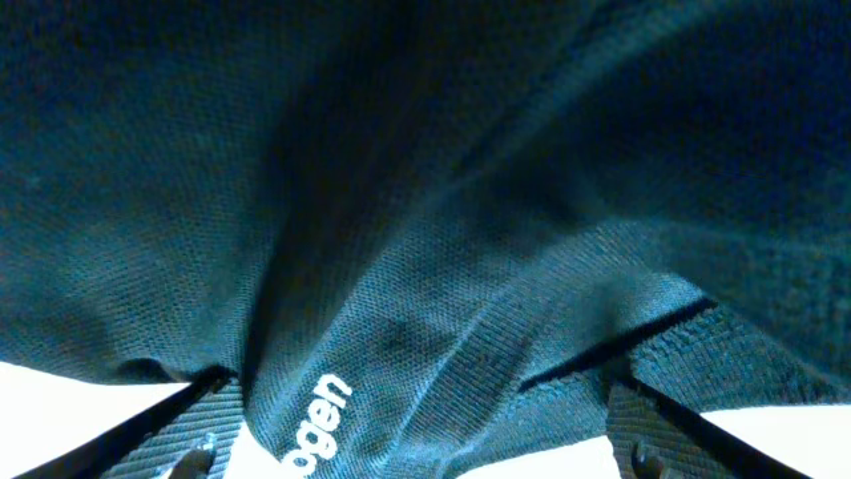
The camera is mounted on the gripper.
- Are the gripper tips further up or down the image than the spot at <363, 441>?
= up
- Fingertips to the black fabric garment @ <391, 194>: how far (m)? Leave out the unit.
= 0.049
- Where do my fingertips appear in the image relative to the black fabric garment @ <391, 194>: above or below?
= below
